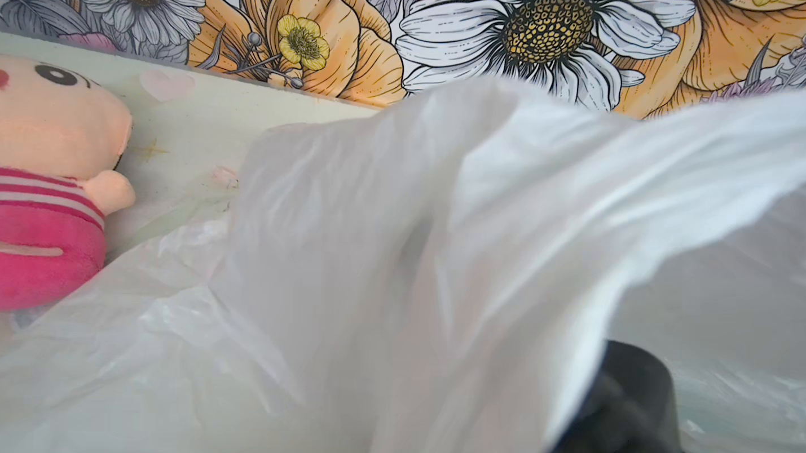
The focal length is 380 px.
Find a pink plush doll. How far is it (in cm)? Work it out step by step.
Location: (25, 129)
Edges: (11, 56), (11, 310)
Size in the image = 310 - 56 = 254 px
True size ≈ 16.3 cm
Depth = focal length * true size / size in the image = 380 * 16.3 / 254 = 24.4 cm
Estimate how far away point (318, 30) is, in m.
0.437
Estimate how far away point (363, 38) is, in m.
0.448
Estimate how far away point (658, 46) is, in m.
0.477
